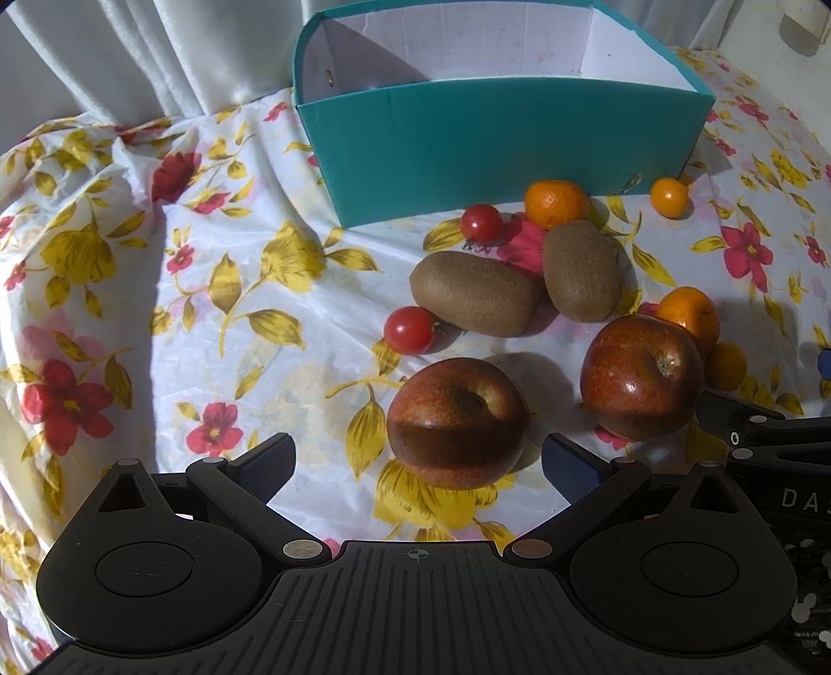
Starting from the centre of the picture, which direction leads toward the red apple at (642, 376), right or left?
Right.
If someone said the russet apple-like fruit at (457, 420) is to the right of the red apple in this photo, would they be right?
No.
If you swept your eyes down from the top edge of the picture, which of the orange at (552, 202) or the red apple would you come to first?
The orange.
Pushed sideways the long way to the frame's border, which border does the orange at (552, 202) hit, left or right?
Left.
After a left-right mirror of this image, would the orange at (552, 202) sit in the left or right half?
Left.
